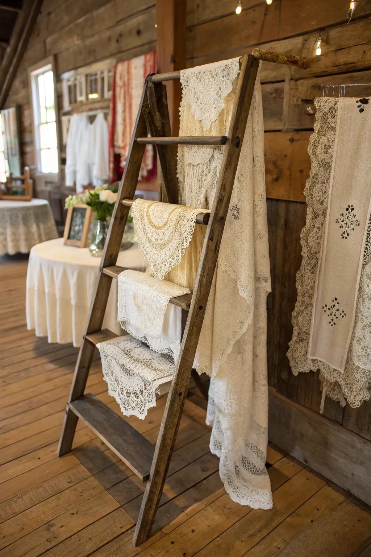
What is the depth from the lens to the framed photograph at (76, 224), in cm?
273.4
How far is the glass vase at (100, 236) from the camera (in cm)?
251.4
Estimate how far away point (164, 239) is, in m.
1.487
